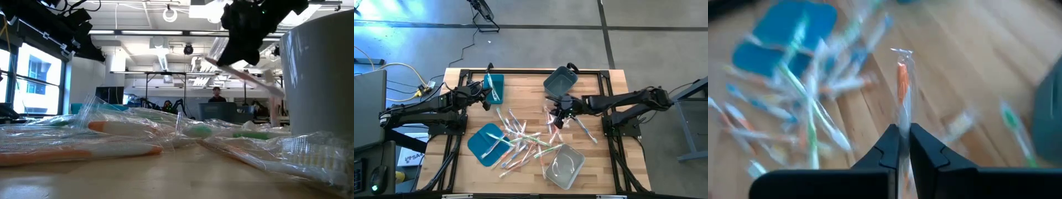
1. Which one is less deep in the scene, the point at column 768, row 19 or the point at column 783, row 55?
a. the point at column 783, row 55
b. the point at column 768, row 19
a. the point at column 783, row 55
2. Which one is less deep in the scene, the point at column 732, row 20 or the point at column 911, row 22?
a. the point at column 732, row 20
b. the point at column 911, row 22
b. the point at column 911, row 22
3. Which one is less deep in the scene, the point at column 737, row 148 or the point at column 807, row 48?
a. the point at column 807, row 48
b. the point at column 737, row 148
b. the point at column 737, row 148
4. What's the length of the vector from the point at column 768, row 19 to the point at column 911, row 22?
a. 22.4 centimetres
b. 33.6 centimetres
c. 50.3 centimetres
b. 33.6 centimetres
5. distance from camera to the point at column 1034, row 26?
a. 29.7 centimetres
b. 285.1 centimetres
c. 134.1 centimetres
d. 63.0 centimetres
a. 29.7 centimetres
